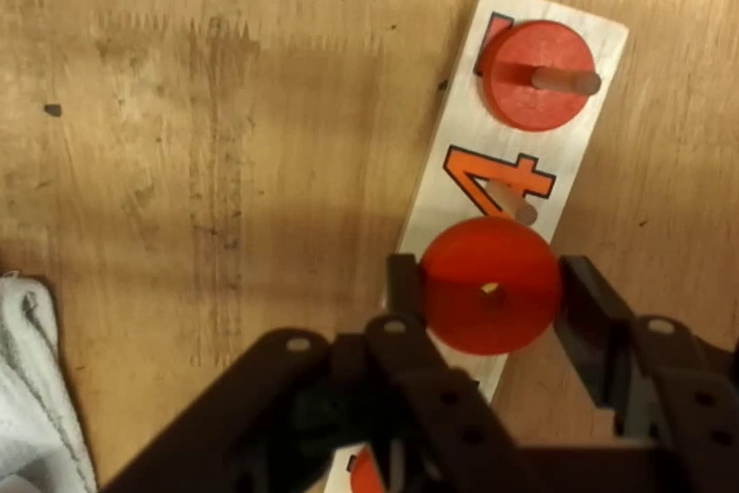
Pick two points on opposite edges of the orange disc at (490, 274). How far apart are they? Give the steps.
Actual size: about 3.6 cm
Endpoints: (487, 216), (495, 353)
Size in the image = sqrt((495 - 487)^2 + (353 - 216)^2) = 137 px
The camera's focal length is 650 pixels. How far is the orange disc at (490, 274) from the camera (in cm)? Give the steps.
Distance from the camera = focal length * actual size / size in the image = 650 * 3.6 / 137 = 17.1 cm
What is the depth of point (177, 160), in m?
0.24
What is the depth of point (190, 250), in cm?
25.0
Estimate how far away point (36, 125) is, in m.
0.24
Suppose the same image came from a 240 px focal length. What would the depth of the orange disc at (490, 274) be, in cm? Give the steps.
Distance from the camera = focal length * actual size / size in the image = 240 * 3.6 / 137 = 6.3 cm
